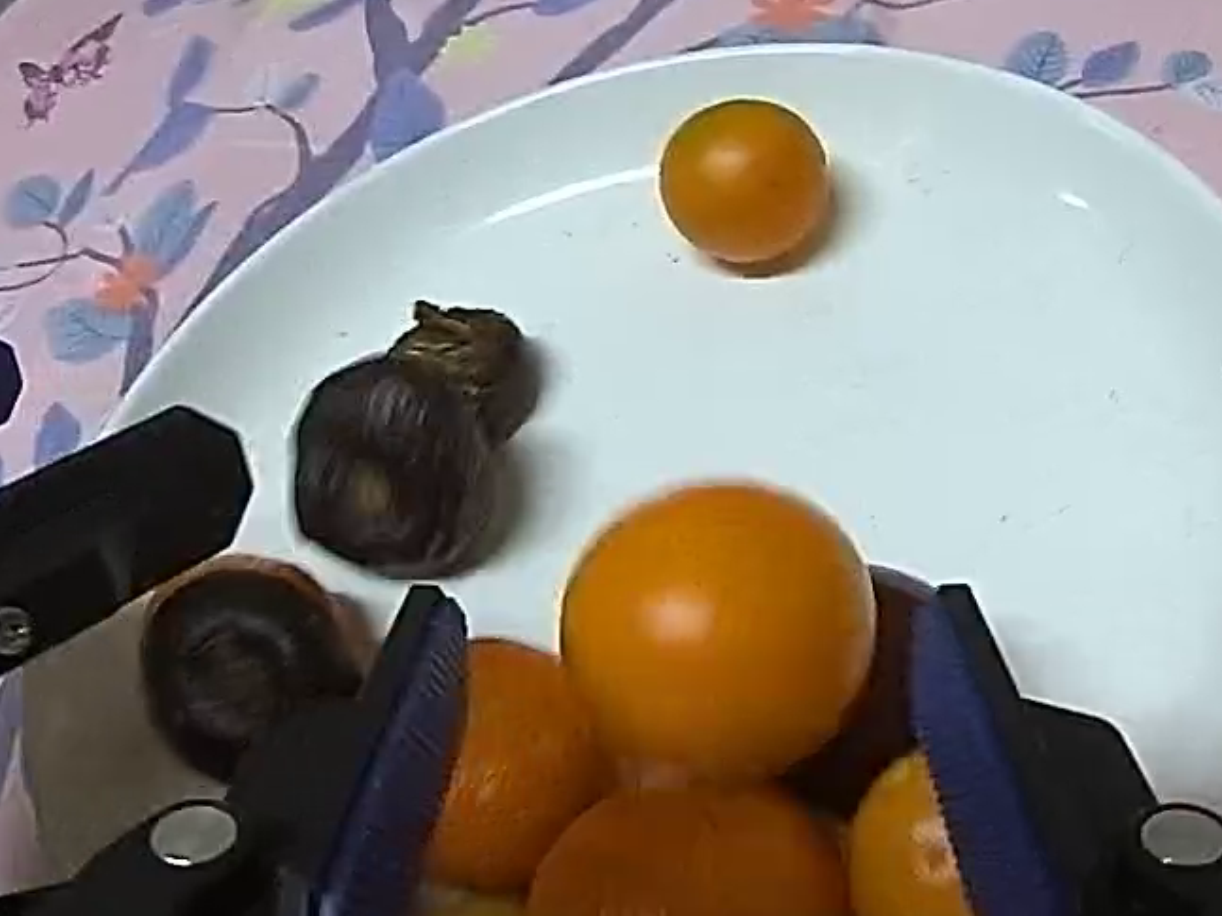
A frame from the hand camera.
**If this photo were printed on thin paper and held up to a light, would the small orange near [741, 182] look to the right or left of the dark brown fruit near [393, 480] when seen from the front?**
Right.

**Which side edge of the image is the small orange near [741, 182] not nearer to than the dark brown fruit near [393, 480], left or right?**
Left.

